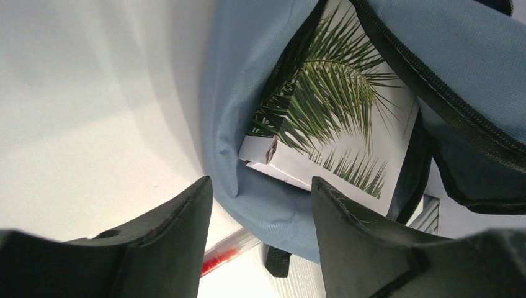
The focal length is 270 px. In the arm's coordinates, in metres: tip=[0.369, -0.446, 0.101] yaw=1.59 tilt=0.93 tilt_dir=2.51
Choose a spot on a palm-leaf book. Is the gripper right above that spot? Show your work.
Palm-leaf book: pixel (347, 143)
Where the gripper would land: (218, 165)
Offset right in the picture ≈ 0.105 m
Offset up in the picture ≈ 0.008 m
Picture right, in the arm's axes = (cos(yaw), sin(yaw)) = (cos(1.59), sin(1.59)) = (-0.019, 1.000)
Picture up, in the arm's axes = (-sin(yaw), cos(yaw)) = (-1.000, -0.019)
Move = offset right × picture right + offset up × picture up = 0.105 × (-0.019, 1.000) + 0.008 × (-1.000, -0.019) = (-0.010, 0.105) m
Goal = tip + move = (0.369, -0.446) + (-0.010, 0.105) = (0.359, -0.341) m
Length of the move = √((-0.010)² + 0.105²) = 0.105 m
Lined up (within 0.02 m)? 0.105 ≥ 0.02, so no
